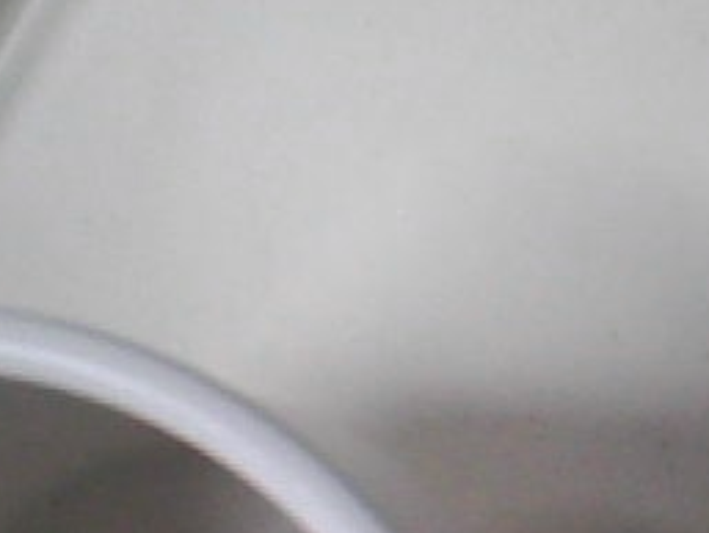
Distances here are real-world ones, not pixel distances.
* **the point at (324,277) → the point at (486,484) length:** 44 millimeters.
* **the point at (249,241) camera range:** 226 millimeters.
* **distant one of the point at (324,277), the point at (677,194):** The point at (324,277).
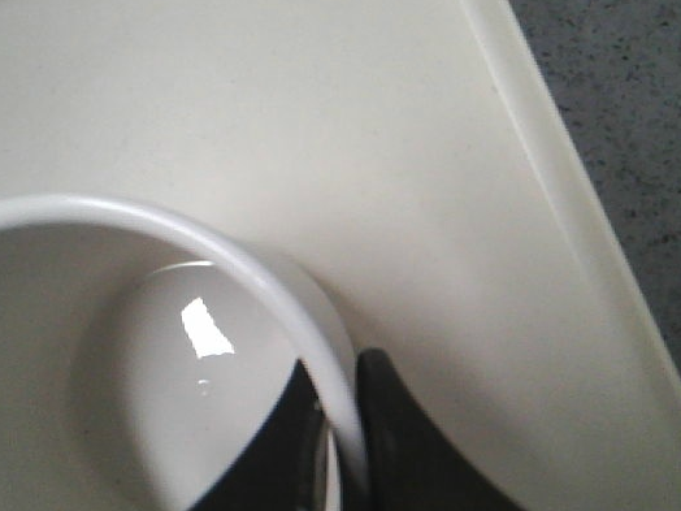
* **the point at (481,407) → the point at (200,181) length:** 108 millimeters.
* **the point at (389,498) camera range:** 75 millimeters.
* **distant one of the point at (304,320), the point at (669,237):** The point at (669,237).
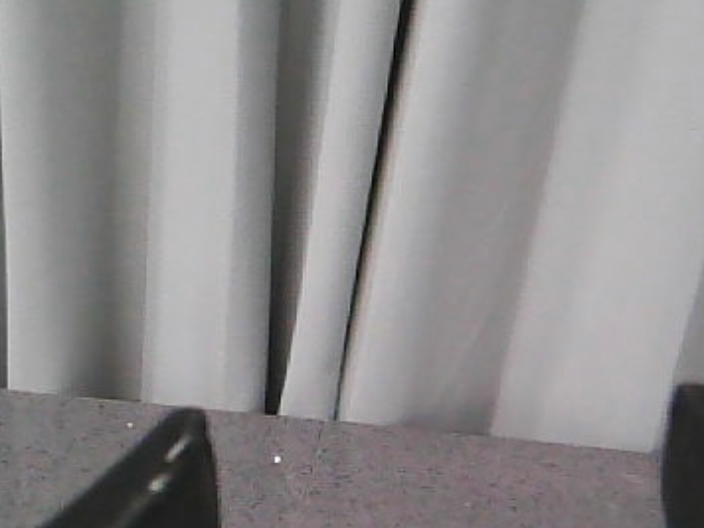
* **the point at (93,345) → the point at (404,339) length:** 232 millimeters.
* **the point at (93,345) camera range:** 746 millimeters.
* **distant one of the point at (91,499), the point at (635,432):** The point at (635,432).
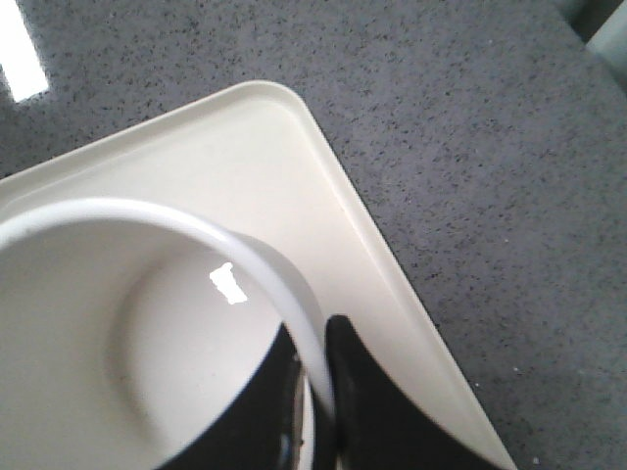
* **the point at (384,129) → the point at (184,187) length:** 136 millimeters.
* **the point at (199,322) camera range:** 179 millimeters.
